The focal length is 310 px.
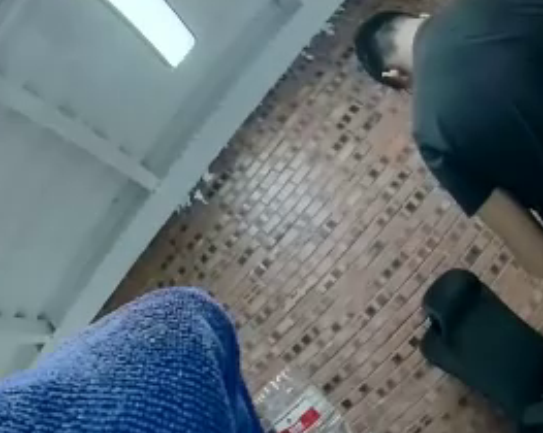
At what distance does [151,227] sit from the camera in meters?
1.945

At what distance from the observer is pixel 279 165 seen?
6.106 ft

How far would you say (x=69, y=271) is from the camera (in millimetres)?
1960

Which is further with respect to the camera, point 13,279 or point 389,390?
point 13,279

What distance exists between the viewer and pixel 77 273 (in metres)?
2.042

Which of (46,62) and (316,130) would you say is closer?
(46,62)

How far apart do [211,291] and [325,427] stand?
3.023 feet

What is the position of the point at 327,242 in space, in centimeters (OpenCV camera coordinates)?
(27.3, 11.9, 164.4)

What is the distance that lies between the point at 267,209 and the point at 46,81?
4.267 feet

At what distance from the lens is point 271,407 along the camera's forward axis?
1.125 m

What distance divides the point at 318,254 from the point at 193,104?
1328mm

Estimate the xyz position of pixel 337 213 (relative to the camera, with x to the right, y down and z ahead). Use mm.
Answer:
(324, -20, 1686)

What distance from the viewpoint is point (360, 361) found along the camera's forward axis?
4.600ft

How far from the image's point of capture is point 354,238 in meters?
1.622

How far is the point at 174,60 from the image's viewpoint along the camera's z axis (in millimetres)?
1422

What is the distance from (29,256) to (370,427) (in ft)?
7.207

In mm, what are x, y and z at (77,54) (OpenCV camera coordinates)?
(-851, -887, 1384)

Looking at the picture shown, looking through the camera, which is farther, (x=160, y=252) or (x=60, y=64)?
(x=160, y=252)

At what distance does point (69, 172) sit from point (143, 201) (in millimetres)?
552

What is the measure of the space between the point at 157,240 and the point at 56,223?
0.679 meters

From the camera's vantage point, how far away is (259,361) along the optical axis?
1490 mm
